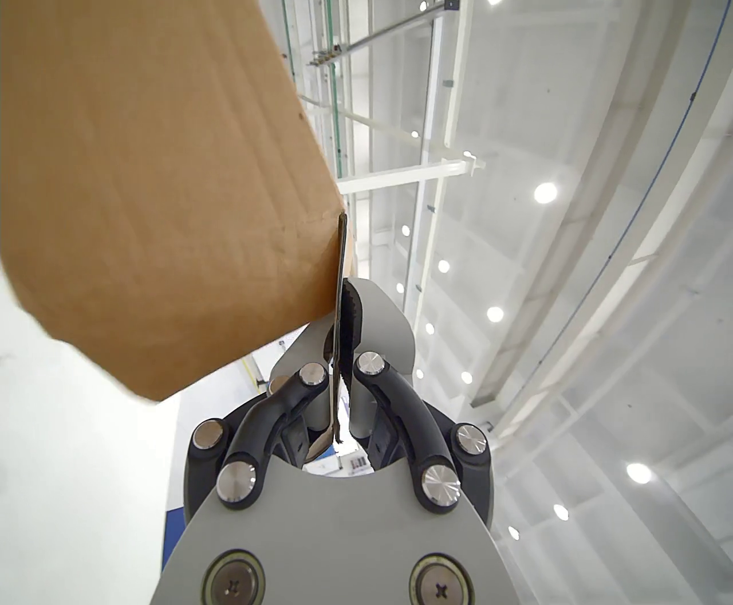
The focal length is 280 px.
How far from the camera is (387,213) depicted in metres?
5.563

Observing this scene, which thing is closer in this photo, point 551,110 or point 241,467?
point 241,467

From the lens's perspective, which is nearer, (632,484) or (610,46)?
(610,46)

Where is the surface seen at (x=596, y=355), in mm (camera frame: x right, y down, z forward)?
(2735, 622, 2807)

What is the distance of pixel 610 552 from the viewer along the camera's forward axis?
3036mm

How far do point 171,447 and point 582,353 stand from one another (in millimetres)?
3915

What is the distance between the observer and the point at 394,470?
0.064m

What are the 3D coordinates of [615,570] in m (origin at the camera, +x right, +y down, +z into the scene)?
(3.471, 3.463, 2.969)

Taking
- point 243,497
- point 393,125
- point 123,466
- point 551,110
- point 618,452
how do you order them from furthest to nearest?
point 393,125, point 618,452, point 551,110, point 123,466, point 243,497

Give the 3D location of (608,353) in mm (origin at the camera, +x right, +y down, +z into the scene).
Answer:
(2752, 572, 2673)

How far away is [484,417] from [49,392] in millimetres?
5800

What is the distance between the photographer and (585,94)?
195.5cm

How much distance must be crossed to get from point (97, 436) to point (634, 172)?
3103 millimetres

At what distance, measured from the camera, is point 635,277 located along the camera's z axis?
223.2 centimetres

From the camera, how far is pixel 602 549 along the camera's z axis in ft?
10.319

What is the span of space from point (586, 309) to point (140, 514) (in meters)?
3.367

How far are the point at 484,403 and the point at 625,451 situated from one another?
2.338m

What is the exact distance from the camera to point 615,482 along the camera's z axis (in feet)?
9.358

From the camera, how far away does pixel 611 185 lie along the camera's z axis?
2026 millimetres

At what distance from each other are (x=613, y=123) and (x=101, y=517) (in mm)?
3232

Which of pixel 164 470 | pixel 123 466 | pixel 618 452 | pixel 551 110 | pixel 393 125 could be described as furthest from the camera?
pixel 393 125

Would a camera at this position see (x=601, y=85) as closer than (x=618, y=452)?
Yes

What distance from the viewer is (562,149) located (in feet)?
7.475
